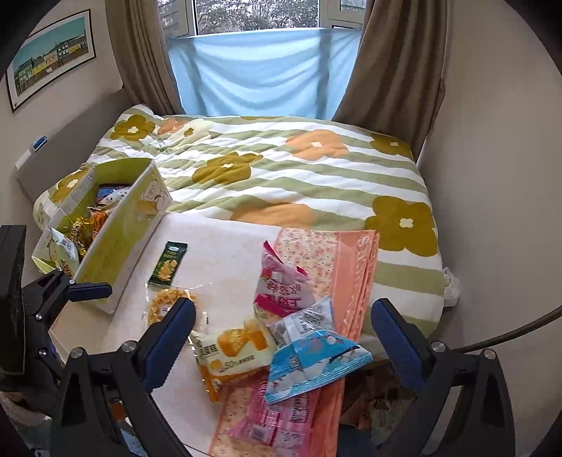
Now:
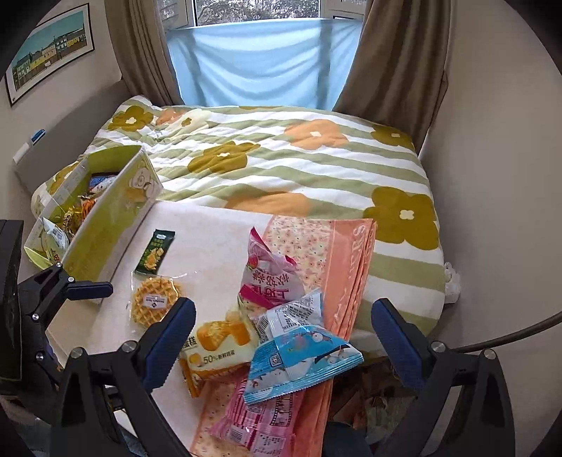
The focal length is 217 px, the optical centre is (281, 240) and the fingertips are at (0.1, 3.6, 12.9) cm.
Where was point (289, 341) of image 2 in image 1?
[306, 345]
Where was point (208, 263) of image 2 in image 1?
[222, 275]
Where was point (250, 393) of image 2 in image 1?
[271, 394]
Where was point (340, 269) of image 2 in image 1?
[347, 278]
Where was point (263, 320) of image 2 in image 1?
[281, 326]
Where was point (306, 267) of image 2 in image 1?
[315, 277]
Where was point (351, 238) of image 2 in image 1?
[355, 248]
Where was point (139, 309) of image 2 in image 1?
[156, 319]
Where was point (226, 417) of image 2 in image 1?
[247, 418]
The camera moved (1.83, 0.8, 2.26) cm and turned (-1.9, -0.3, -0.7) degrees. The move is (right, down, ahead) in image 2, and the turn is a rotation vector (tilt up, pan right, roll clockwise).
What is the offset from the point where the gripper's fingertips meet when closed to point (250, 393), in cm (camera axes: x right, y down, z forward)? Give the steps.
Same point in image 1: (271, 394)
Lens distortion: too large to triangulate
Depth by eye ≈ 16.9 cm
Right of the camera ≈ -3.0 cm
Down from the camera ≈ 14.8 cm
Offset = (right, down, depth) − fingertips = (-3.0, 14.8, 16.9) − (0.1, 3.6, 12.9) = (-3.1, 11.2, 4.0) cm
Between the fingers? no
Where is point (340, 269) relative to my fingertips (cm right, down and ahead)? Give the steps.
Same point in image 1: (347, 278)
Lens distortion: small
With the camera's turn undone = (347, 278) rotated by (1.9, 0.3, 0.7) degrees = (347, 271)
Disparity in x = 347 − 340 = 7 px, too small to triangulate
Depth by eye ≈ 31.8 cm
Right of the camera ≈ 9.0 cm
Down from the camera ≈ 4.4 cm
Offset = (right, down, depth) − fingertips = (9.0, 4.4, 31.8) − (0.1, 3.6, 12.9) = (8.9, 0.8, 18.9) cm
Between the fingers? no
